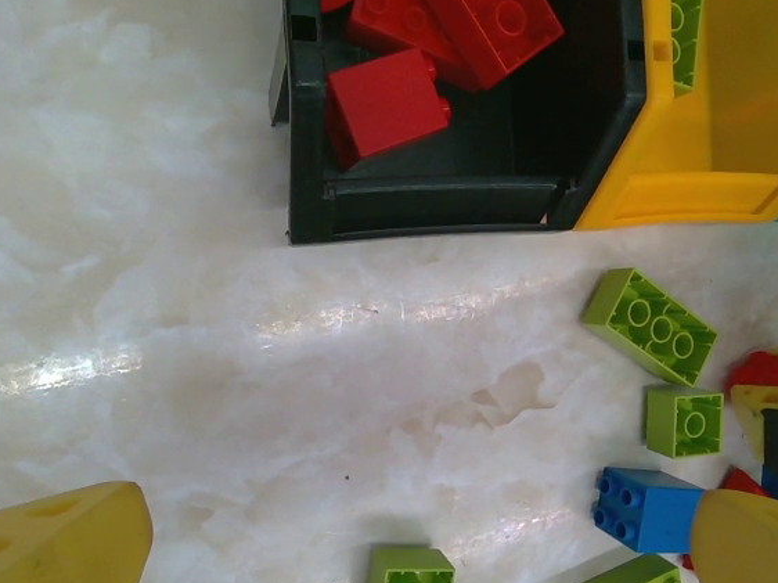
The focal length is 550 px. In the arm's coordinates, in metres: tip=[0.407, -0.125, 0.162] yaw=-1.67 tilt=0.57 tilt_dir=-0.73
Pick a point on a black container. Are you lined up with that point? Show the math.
Black container: at (528, 148)
Where the gripper would land: (297, 396)
Gap right in the picture ≈ 0.098 m
Gap up in the picture ≈ 0.108 m
Picture right, in the arm's axes = (cos(yaw), sin(yaw)) = (cos(-1.67), sin(-1.67)) = (-0.099, -0.995)
Picture up, in the arm's axes = (-sin(yaw), cos(yaw)) = (0.995, -0.099)
Move = gap right × picture right + gap up × picture up = 0.098 × (-0.099, -0.995) + 0.108 × (0.995, -0.099) = (0.098, -0.108) m
New position = tip + move = (0.407, -0.125) + (0.098, -0.108) = (0.505, -0.233) m
Length of the move = √(0.098² + (-0.108)²) = 0.146 m
Lined up (within 0.02 m)? 0.146 ≥ 0.02, so no
